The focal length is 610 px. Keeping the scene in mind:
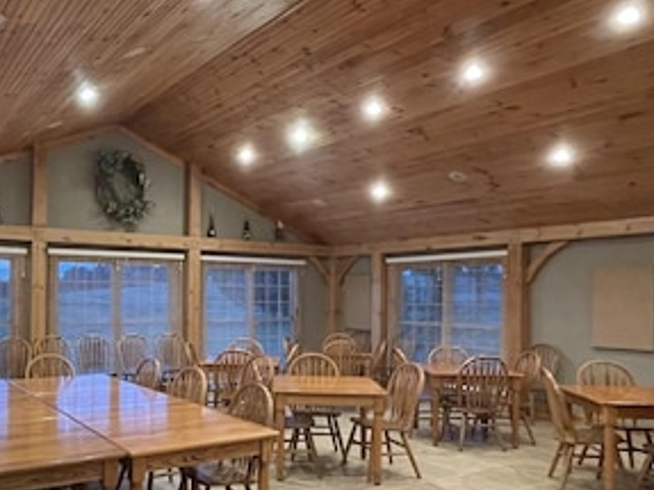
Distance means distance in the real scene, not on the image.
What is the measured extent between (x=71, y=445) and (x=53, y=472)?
0.86 feet

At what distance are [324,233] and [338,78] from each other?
432cm

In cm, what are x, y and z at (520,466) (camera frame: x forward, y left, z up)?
(560, -162, -196)

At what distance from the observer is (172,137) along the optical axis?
8.04m

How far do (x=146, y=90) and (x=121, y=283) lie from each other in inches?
119

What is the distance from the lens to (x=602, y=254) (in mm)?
7495

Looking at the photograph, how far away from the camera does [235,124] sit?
7.16 meters

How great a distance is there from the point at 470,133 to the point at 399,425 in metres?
2.77

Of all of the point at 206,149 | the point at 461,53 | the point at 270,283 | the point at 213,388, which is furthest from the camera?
the point at 270,283

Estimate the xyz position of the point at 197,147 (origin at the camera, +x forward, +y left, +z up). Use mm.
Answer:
(8115, 1823, 1302)

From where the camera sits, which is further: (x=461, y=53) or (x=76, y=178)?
(x=76, y=178)

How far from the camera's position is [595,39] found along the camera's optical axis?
468cm

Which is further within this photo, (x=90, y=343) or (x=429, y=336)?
(x=429, y=336)

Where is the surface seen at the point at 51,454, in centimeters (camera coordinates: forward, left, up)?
(251, 127, -96)

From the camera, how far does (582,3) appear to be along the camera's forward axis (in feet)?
14.3

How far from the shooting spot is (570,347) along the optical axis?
303 inches

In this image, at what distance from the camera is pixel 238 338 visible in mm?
9162

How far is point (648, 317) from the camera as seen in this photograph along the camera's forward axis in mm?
7062

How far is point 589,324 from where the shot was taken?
7553mm

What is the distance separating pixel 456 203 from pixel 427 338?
7.85ft

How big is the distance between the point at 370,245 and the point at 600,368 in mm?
3593

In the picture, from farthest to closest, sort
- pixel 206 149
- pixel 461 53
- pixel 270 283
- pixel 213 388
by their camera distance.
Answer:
pixel 270 283
pixel 206 149
pixel 213 388
pixel 461 53

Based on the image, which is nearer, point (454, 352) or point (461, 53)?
point (461, 53)
